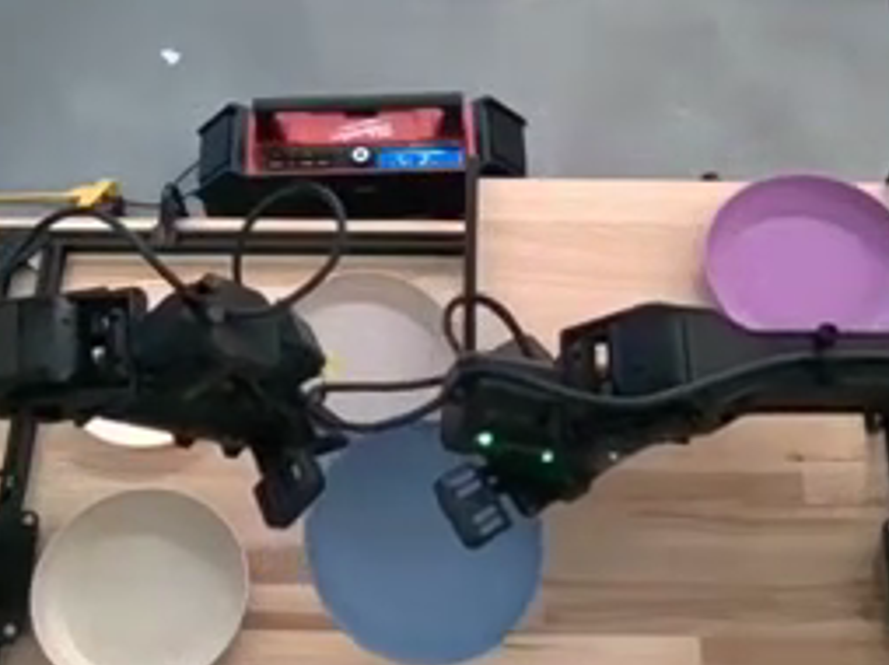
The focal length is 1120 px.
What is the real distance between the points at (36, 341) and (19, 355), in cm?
1.3
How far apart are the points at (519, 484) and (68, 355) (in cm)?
31.6
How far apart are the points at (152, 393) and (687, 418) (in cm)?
34.4
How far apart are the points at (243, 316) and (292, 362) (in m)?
0.068
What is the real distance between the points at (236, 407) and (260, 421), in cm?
2.5
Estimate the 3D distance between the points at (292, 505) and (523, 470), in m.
0.165
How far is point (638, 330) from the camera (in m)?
0.648
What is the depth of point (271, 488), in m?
0.775
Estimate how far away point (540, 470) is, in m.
0.776
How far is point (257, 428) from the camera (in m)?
0.798
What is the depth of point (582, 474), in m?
0.749
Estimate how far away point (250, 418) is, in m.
0.790
